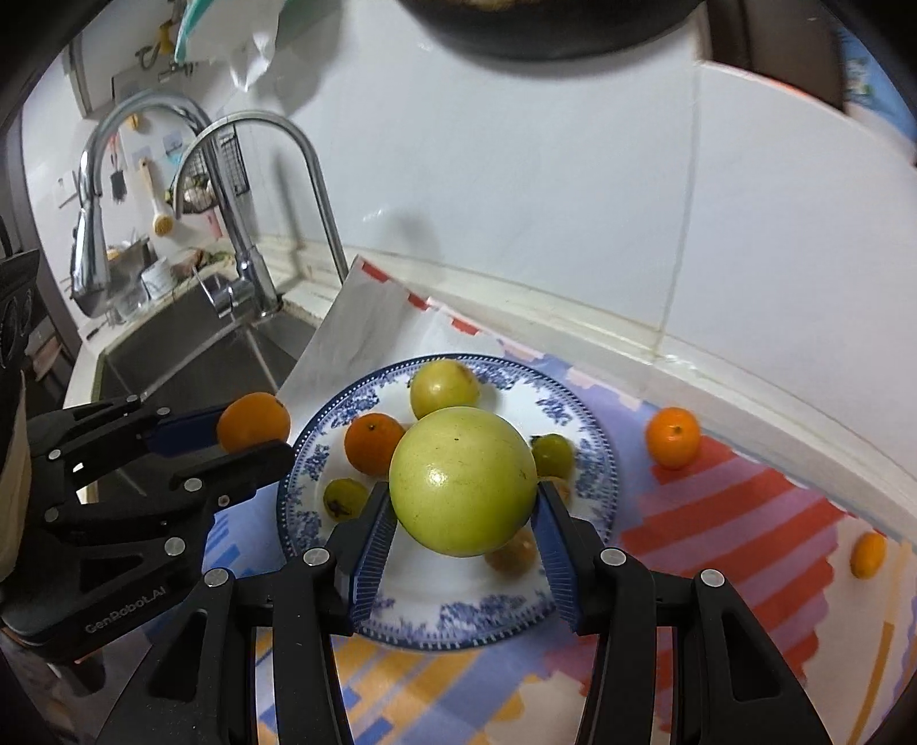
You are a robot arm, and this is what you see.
> Is it false that the large green round fruit at (x=463, y=479) is closer to the camera than the small green fruit at (x=345, y=498)?
No
> If pixel rows were numbered from the bottom of the photo upward, which of the yellow-green fruit at (x=444, y=385) or the small green fruit at (x=345, y=498) would sit on a lower-numbered row?
The small green fruit
